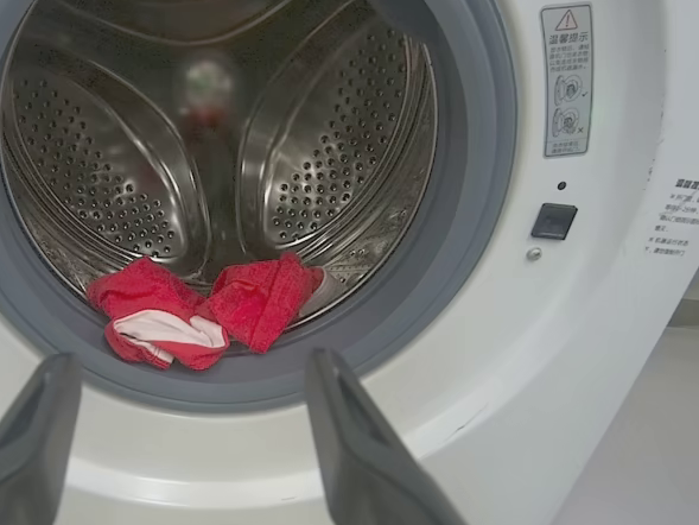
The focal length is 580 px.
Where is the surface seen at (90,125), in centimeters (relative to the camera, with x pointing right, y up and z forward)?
(-28.3, 15.5, 60.4)

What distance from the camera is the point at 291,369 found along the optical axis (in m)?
0.41

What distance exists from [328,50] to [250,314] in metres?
0.34

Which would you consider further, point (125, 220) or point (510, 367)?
point (125, 220)

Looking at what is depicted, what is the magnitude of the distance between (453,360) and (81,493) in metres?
0.28

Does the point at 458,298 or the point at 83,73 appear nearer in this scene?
the point at 458,298

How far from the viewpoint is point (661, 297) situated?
41.5 cm

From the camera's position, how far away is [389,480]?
0.08 metres

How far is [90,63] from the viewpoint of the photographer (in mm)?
573

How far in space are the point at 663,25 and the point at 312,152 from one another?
0.41 metres

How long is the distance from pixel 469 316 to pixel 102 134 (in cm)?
44.3

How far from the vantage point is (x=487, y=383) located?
43.3 cm

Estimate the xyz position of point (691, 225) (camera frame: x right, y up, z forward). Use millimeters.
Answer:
(194, 21, 394)

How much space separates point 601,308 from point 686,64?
0.14 metres

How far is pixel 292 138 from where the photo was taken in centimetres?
67.9

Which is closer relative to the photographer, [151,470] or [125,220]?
[151,470]

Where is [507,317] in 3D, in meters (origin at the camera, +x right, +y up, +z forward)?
(0.100, -0.037, 0.419)

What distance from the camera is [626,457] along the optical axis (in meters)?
0.98

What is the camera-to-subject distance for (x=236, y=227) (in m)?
0.71

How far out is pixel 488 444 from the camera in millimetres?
445

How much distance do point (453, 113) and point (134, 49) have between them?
1.281 feet
